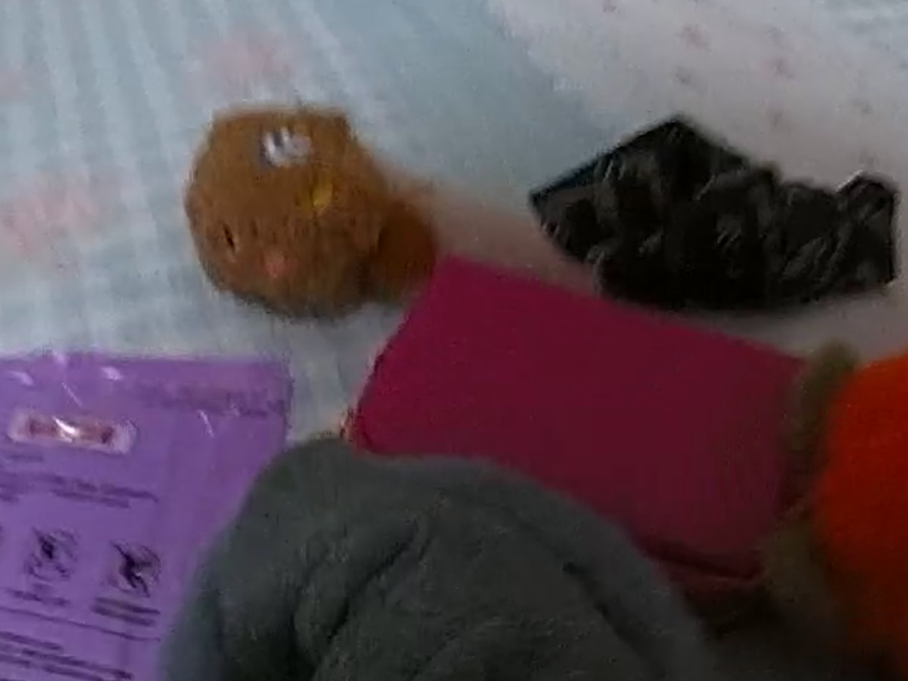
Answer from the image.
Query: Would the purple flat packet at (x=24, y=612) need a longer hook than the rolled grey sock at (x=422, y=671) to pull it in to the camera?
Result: yes
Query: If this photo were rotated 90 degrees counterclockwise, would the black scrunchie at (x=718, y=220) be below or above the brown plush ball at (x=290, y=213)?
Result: above
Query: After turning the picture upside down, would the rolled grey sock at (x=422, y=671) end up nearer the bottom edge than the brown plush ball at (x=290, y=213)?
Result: no
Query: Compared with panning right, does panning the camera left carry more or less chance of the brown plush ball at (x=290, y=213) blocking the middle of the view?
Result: more
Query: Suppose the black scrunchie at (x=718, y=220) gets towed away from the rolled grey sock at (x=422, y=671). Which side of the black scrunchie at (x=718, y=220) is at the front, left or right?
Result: right
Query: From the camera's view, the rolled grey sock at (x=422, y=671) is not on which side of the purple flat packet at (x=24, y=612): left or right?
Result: left
